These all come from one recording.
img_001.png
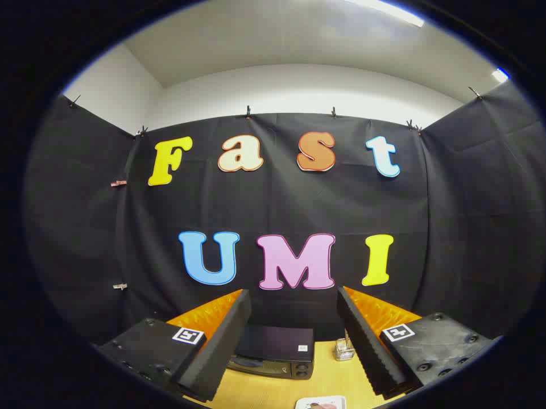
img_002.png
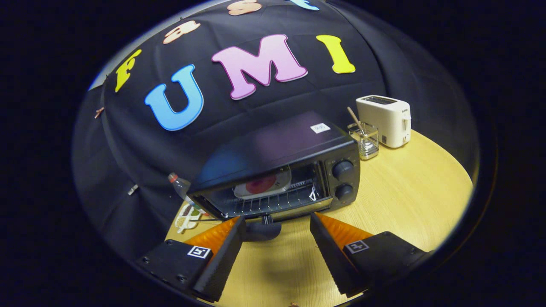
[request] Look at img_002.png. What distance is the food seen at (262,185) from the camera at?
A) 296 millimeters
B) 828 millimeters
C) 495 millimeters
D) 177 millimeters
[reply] A)
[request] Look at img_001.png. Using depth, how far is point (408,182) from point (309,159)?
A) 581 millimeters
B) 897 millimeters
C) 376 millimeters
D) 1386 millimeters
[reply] A)
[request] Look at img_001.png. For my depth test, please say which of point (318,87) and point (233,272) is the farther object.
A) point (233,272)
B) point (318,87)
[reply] B)
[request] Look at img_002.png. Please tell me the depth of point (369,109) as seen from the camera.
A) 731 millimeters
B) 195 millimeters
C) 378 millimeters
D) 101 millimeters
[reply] C)
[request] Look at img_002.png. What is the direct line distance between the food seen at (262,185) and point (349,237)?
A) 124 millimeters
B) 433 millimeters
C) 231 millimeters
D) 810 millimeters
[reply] C)
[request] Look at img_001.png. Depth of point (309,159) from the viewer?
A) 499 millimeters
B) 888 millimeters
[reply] B)
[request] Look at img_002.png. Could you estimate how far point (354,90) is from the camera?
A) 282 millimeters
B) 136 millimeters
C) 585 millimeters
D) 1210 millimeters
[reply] C)
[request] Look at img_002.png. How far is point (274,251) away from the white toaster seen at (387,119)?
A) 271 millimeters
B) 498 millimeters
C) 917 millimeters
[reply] B)
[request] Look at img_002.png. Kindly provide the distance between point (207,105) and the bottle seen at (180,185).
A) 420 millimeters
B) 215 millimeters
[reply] A)
